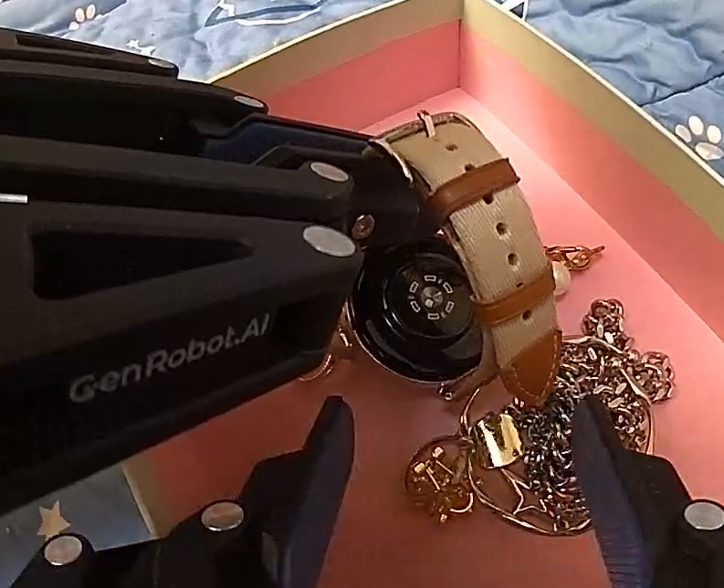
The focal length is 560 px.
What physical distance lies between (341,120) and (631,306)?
0.117 m

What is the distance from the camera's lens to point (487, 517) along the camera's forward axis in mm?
132

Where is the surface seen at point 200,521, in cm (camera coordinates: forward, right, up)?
(7.8, -2.5, -3.4)

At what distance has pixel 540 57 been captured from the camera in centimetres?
15.4

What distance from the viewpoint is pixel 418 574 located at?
12.8cm

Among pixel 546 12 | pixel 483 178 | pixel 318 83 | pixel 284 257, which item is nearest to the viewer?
pixel 284 257

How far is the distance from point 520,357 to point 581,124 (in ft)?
0.289

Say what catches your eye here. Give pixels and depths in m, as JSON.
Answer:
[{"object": "pink-lined box", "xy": [690, 185], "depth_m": 0.124}, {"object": "watch", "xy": [469, 254], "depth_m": 0.095}]

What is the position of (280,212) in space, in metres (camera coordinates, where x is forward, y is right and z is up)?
(0.076, -0.011, 0.011)

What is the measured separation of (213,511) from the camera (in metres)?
0.080

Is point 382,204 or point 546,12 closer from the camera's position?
point 382,204

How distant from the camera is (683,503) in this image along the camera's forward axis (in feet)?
0.241

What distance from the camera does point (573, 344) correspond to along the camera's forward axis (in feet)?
0.473

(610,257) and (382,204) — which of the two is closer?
(382,204)

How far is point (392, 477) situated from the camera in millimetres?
141

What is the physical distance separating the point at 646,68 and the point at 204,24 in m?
0.205

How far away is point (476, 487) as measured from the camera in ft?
0.443

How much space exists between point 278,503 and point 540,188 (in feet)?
0.452
